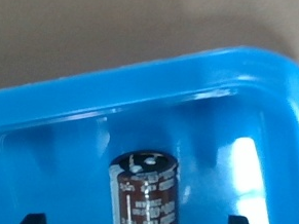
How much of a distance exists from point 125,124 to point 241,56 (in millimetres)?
67

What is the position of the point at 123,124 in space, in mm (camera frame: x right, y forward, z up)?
(-12, 185, -6)

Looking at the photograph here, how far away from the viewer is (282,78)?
14.2 cm

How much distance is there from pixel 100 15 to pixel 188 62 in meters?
0.054

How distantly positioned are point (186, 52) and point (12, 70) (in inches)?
3.18

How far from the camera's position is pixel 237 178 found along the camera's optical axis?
0.188 m

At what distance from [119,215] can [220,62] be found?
0.253 ft

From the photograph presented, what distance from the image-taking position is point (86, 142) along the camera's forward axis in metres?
0.189

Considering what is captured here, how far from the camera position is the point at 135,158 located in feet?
0.582

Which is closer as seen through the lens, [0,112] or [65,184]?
[0,112]

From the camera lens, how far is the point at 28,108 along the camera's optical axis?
153 millimetres

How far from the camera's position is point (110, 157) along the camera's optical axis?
0.624 ft

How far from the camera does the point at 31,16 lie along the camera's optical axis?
17.8 cm

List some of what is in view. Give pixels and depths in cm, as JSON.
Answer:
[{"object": "capacitor", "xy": [146, 212], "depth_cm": 16.6}]

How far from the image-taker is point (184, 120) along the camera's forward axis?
182 mm

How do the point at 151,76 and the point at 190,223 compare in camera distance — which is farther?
the point at 190,223

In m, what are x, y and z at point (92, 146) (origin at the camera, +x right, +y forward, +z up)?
(-0.026, 0.189, -0.016)
